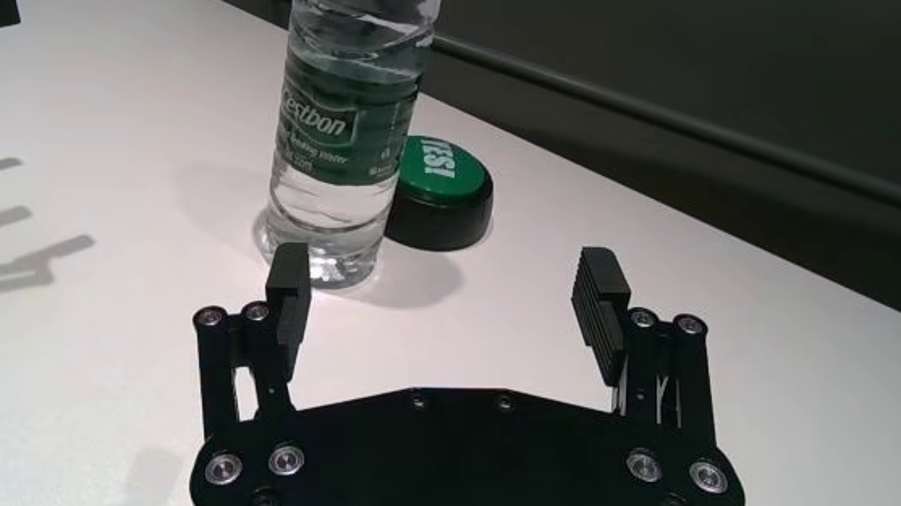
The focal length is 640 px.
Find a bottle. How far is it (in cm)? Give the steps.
Position in the image: (351, 65)
Opposite edges: (289, 21), (428, 48)
Size in the image = √((428 − 289)² + (48 − 21)²) = 142 px
True size ≈ 5.9 cm
Depth = focal length × true size ÷ size in the image = 640 × 5.9 ÷ 142 = 26.6 cm
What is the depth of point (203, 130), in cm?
43.3
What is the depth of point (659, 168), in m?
0.983
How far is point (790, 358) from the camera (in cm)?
37.1
